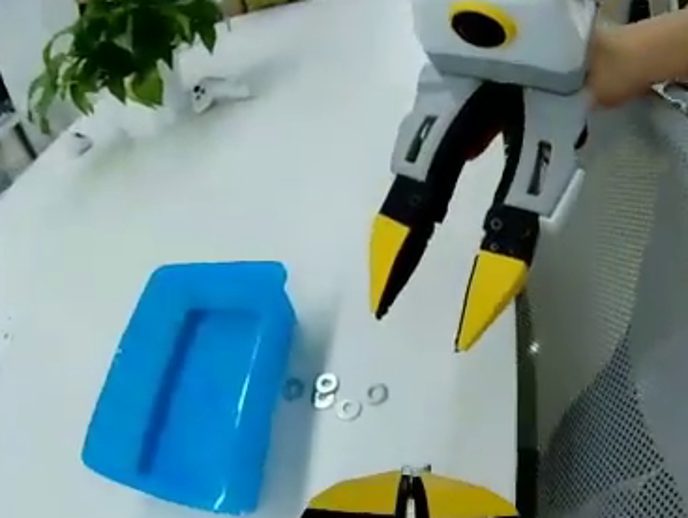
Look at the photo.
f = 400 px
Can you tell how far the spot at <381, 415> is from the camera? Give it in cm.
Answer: Roughly 23.8 centimeters from the viewpoint.
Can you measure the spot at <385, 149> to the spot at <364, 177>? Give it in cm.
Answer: 5.8 centimeters or so.
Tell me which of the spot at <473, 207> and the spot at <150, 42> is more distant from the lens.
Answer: The spot at <150, 42> sits farther back.
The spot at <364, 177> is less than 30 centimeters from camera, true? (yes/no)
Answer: no
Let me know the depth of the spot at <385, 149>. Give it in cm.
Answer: Its depth is about 44.9 centimeters.
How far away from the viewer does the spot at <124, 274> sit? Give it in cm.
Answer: It's about 39.1 centimeters away.
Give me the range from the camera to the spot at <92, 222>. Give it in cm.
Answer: 49.0 centimeters.
